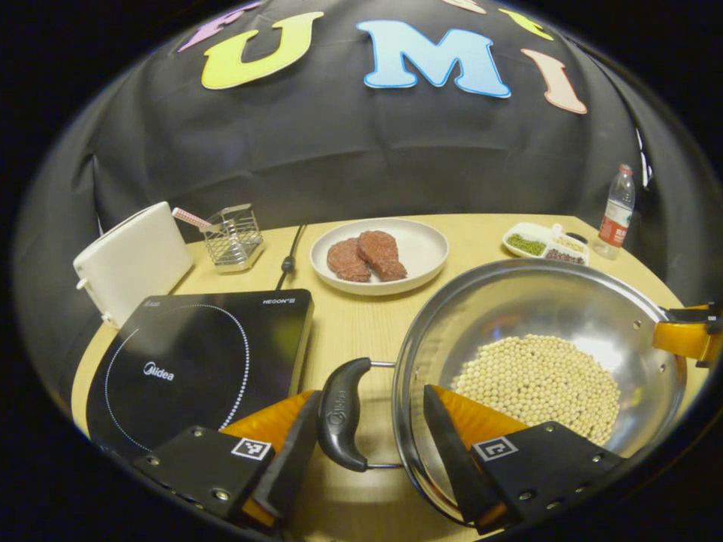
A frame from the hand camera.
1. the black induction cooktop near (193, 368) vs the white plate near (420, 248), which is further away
My answer is the white plate.
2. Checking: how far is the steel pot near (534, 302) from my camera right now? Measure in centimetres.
It's about 21.1 cm away.
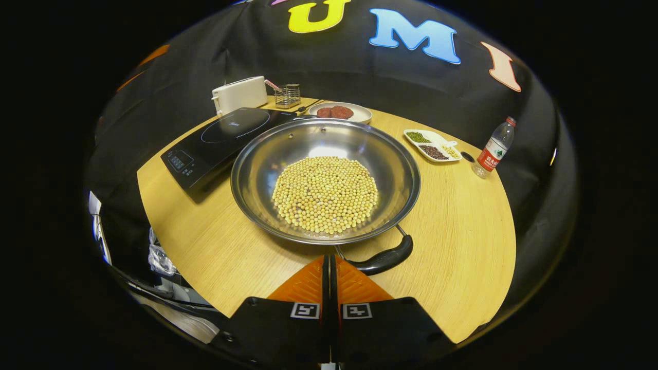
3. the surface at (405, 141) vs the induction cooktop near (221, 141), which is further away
My answer is the surface at (405, 141).
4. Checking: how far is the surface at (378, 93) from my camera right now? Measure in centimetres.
It's about 54.0 cm away.
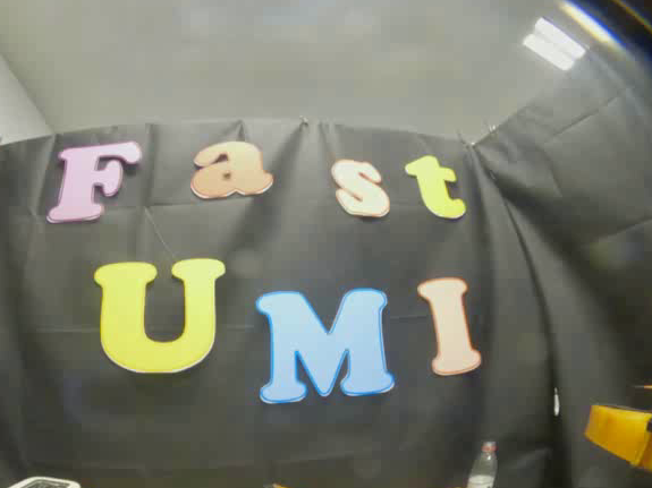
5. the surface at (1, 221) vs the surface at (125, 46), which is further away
My answer is the surface at (125, 46).
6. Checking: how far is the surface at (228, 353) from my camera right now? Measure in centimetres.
It's about 85.2 cm away.
